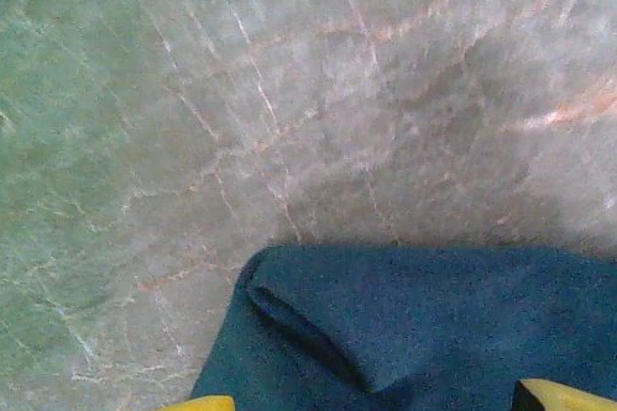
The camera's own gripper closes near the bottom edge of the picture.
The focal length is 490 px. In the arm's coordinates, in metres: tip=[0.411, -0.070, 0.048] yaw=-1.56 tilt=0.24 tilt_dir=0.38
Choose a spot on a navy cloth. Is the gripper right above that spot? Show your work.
Navy cloth: at (370, 363)
Spot straight below the gripper: (380, 355)
Gap right in the image ≈ -0.003 m
Gap up in the image ≈ -0.002 m
Image right, in the arm's axes = (cos(yaw), sin(yaw)) = (cos(-1.56), sin(-1.56)) = (0.011, -1.000)
Image up, in the arm's axes = (-sin(yaw), cos(yaw)) = (1.000, 0.011)
Move = gap right * image right + gap up * image up = -0.003 * (0.011, -1.000) + (-0.002) * (1.000, 0.011) = (-0.002, 0.003) m
Goal = tip + move = (0.411, -0.070) + (-0.002, 0.003) = (0.409, -0.067) m
Length of the move = sqrt((-0.002)^2 + 0.003^2) = 0.004 m
Lined up (within 0.02 m)? 0.004 < 0.02, so yes
